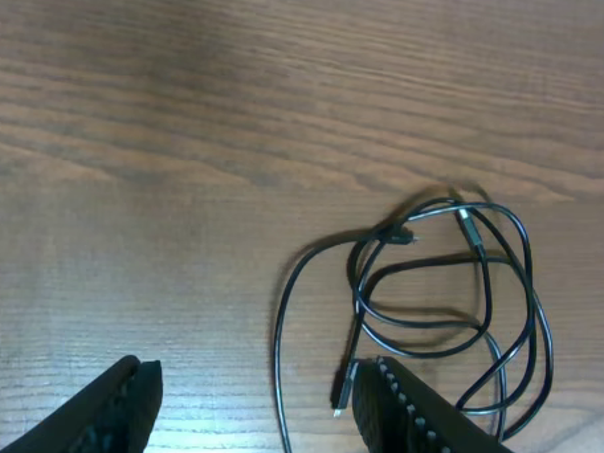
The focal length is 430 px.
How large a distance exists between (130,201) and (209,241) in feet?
0.19

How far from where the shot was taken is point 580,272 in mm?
392

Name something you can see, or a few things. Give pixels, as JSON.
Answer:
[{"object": "black cable", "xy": [388, 235]}]

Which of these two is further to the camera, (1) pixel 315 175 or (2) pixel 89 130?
(1) pixel 315 175

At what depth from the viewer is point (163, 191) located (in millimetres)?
274

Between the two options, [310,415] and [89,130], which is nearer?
[89,130]

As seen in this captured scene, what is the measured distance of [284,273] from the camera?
30.0cm

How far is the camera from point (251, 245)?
0.29 metres

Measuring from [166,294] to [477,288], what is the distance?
24.1 cm

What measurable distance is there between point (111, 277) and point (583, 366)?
1.276 feet

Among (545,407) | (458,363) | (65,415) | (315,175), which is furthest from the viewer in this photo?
(545,407)

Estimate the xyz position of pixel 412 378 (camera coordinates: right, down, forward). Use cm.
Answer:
(2.0, 2.8, 8.2)

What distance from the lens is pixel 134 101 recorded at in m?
0.27

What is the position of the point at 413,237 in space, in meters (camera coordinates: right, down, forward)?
(0.084, 0.009, 0.337)

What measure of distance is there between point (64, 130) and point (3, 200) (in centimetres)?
5.6

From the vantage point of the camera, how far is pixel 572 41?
0.41m

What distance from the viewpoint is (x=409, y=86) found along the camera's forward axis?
34.4cm

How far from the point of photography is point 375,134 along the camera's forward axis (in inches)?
13.03
